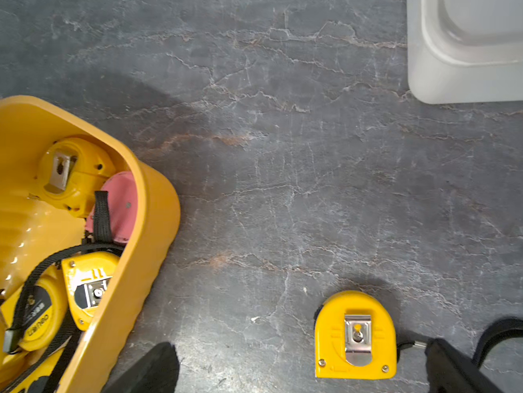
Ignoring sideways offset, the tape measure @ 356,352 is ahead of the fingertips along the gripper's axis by 6.5 centimeters.
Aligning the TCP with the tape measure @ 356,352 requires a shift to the right.
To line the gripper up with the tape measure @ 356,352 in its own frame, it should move 3.9 centimeters to the right and 7.9 centimeters down.
